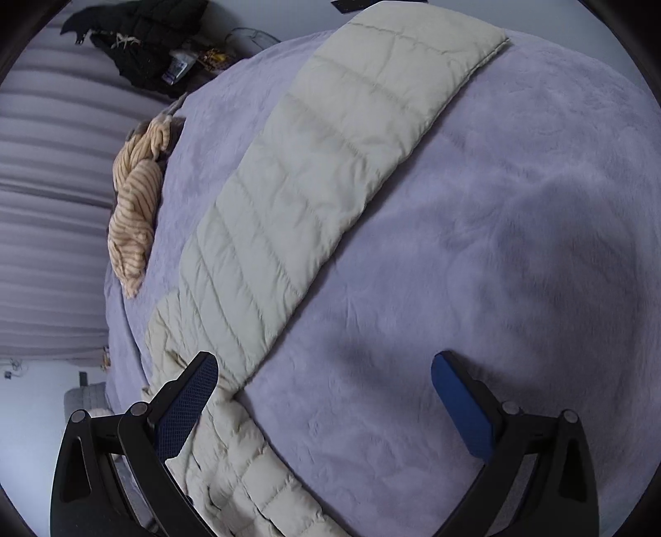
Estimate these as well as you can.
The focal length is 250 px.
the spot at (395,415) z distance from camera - 126mm
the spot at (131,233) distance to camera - 495mm
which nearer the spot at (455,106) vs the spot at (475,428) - the spot at (475,428)
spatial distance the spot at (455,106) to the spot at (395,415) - 178mm
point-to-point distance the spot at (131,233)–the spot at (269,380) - 554mm
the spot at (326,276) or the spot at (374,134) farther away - the spot at (326,276)
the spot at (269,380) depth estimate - 210mm
